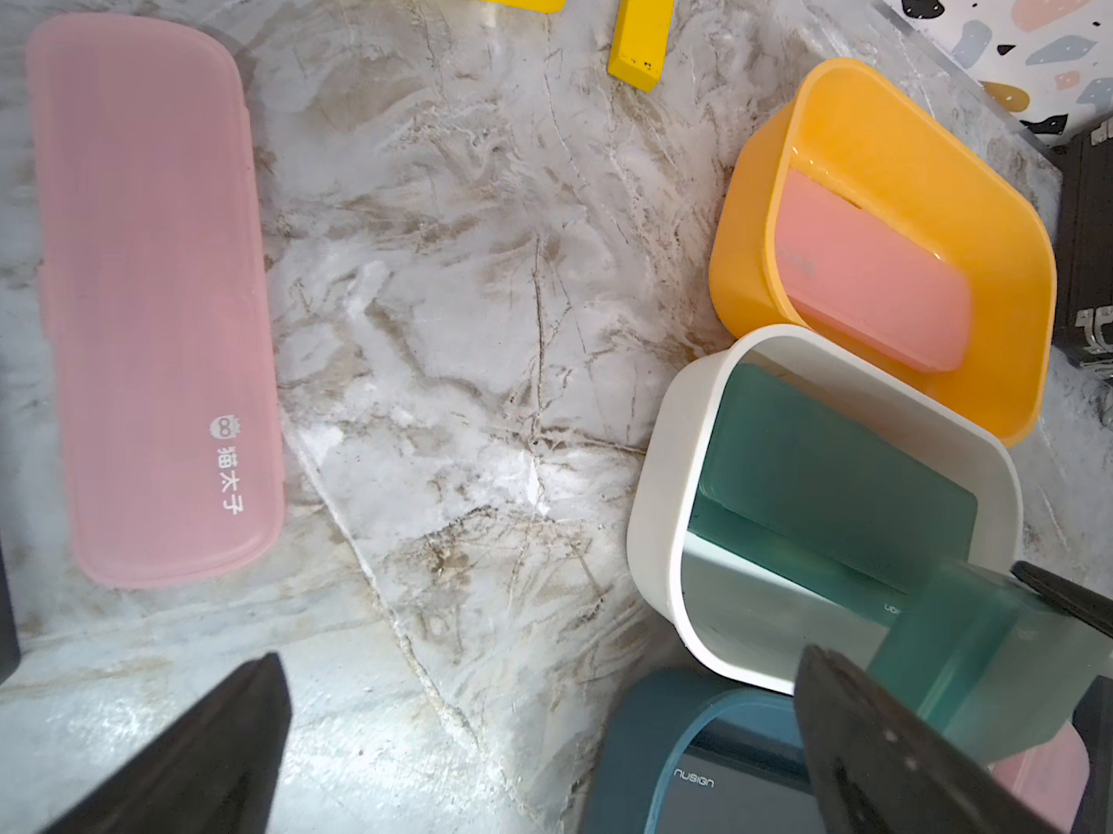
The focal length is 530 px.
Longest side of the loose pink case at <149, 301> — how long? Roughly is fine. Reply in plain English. In real life, the loose pink case at <149, 301> is about 217 mm long.
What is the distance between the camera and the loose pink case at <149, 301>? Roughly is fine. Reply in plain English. The range from the camera to the loose pink case at <149, 301> is 214 mm.
